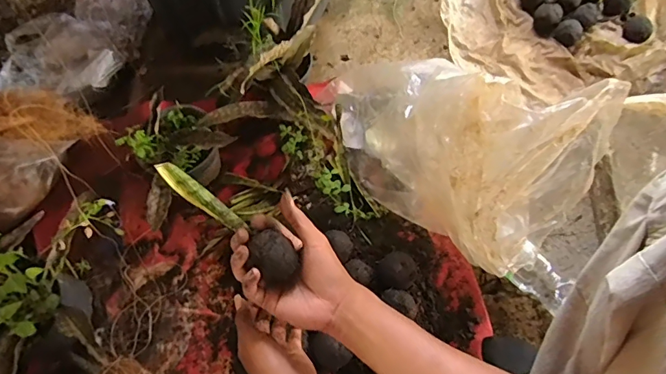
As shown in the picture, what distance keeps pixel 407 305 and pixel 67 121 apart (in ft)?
1.947

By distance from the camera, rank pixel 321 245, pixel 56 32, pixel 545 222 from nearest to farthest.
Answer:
pixel 321 245
pixel 545 222
pixel 56 32

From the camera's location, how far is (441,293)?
0.692 metres

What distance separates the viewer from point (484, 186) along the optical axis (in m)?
0.515

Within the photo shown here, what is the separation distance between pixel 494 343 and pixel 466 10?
68.0cm

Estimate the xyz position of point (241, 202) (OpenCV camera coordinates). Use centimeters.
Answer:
(-15.8, 2.6, 75.9)

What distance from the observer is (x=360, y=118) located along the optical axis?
2.614 feet

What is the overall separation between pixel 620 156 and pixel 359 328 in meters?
0.567

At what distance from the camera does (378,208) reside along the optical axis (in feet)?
2.460

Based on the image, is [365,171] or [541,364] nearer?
[541,364]

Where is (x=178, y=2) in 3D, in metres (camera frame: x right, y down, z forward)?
(-0.273, -0.326, 0.774)

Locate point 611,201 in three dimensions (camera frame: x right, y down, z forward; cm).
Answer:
(44.3, 2.3, 69.7)

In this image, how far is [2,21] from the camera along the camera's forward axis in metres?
0.945

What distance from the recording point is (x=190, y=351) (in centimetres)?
67.3

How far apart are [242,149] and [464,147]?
423mm

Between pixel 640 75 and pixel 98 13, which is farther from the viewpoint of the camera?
pixel 98 13

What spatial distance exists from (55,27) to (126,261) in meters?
0.526

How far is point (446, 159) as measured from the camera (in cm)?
55.4

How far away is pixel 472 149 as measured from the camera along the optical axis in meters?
0.518

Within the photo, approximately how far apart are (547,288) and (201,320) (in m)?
0.547

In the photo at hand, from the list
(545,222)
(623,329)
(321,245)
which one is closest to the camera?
(623,329)

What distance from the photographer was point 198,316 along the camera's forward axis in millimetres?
697

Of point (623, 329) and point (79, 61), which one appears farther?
point (79, 61)
